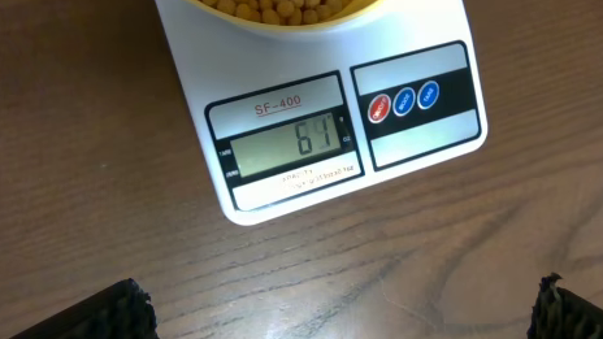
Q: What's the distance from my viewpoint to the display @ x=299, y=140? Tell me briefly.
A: About 20.9 cm from the camera.
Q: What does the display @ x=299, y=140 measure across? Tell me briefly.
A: Something like 1.8 cm.
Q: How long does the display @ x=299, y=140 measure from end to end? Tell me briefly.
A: It comes to about 5.2 cm.
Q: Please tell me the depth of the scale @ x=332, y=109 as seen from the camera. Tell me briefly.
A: Around 21.2 cm.
